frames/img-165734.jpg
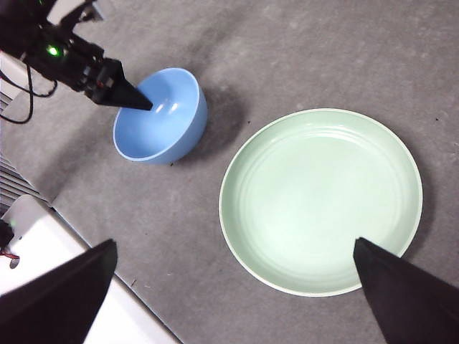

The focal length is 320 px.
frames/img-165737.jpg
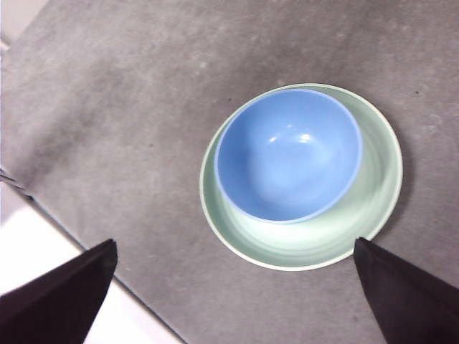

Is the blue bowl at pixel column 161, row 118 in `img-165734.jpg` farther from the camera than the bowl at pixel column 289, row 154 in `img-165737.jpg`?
yes
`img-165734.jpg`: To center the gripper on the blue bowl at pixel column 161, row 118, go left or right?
left
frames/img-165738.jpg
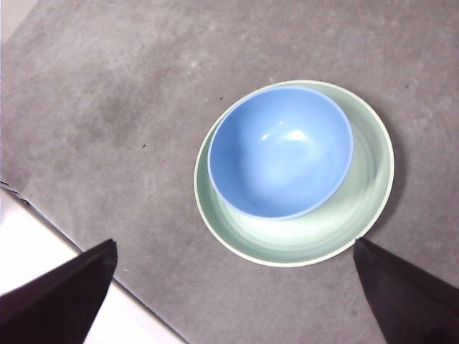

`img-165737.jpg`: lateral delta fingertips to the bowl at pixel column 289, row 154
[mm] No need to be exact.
right 59
